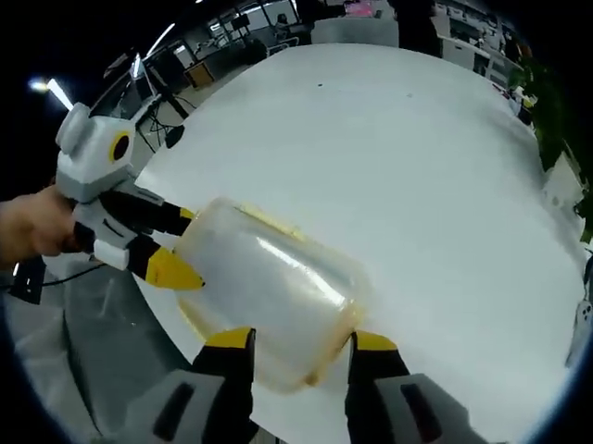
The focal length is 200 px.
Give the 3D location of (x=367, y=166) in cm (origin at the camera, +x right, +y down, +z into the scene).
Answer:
(9.8, -9.6, 24.9)

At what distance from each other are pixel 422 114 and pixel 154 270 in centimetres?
46.5

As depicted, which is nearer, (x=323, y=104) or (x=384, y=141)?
(x=384, y=141)

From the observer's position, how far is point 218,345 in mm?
80

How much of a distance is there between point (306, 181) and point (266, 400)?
0.287 m

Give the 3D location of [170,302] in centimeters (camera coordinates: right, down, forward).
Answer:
(-20.2, 10.8, 25.0)

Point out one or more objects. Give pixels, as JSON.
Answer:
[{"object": "container", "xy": [268, 281]}]

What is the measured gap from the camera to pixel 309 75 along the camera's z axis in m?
0.449

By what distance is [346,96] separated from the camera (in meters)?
0.344

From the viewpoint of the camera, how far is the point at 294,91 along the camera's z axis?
0.414 m

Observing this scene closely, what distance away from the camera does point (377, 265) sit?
19.5cm

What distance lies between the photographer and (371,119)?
291 mm

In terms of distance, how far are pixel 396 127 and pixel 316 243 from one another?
253mm

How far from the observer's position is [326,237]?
225mm

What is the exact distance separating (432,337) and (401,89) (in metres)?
0.498

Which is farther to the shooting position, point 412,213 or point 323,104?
point 323,104

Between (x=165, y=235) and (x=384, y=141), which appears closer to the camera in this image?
(x=384, y=141)

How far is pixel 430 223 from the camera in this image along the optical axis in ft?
0.633
